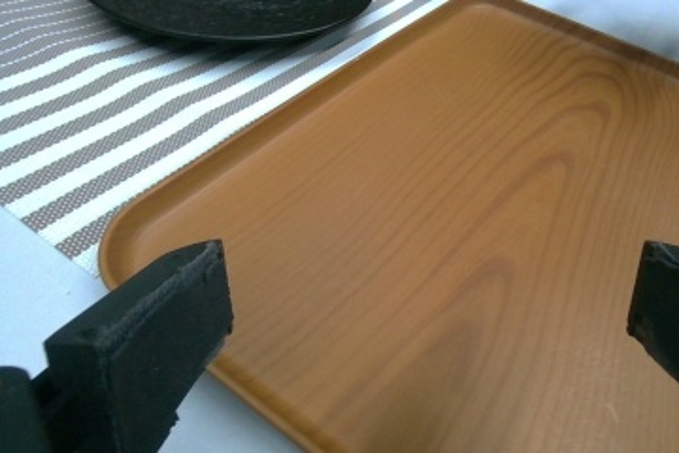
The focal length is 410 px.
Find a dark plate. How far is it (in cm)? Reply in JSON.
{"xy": [238, 21], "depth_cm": 28.2}
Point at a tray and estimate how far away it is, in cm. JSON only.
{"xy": [434, 204], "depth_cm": 20.9}
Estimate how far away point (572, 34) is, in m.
0.350
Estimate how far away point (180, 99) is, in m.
0.238
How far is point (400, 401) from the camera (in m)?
0.147
